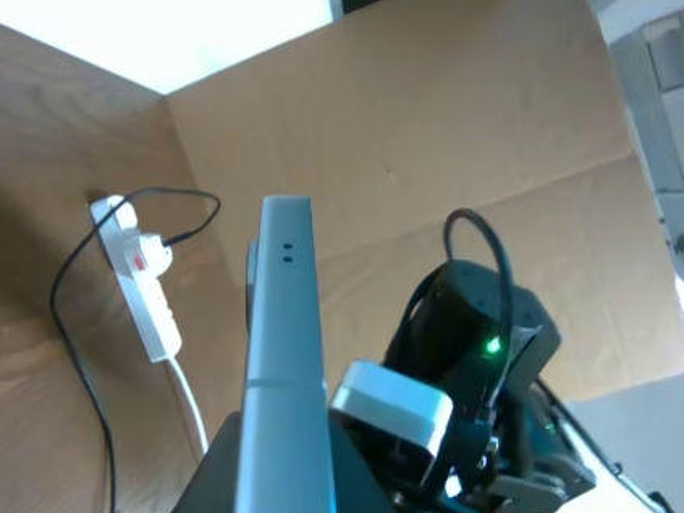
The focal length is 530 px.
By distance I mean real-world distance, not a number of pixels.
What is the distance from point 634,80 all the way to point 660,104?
0.739ft

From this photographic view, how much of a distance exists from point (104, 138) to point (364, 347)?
24.57 inches

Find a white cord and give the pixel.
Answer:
(190,402)

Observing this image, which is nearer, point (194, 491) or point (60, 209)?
point (194, 491)

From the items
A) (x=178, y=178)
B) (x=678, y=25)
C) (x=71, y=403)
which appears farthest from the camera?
(x=678, y=25)

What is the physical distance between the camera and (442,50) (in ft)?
3.194

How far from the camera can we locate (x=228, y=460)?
0.072 meters

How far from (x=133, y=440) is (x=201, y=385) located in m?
0.214

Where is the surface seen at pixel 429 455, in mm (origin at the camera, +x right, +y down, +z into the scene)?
(30, 69, 186)

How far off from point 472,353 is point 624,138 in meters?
0.873

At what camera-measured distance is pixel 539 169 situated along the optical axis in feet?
3.264

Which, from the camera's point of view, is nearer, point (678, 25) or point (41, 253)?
point (41, 253)

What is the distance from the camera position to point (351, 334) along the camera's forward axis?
1.059 meters

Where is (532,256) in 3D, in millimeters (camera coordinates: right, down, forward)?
(354, 0, 1020)

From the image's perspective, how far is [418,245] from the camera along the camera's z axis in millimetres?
1029

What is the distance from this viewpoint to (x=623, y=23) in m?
2.937

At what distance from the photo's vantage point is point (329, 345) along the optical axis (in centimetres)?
106.6

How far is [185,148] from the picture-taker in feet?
3.382
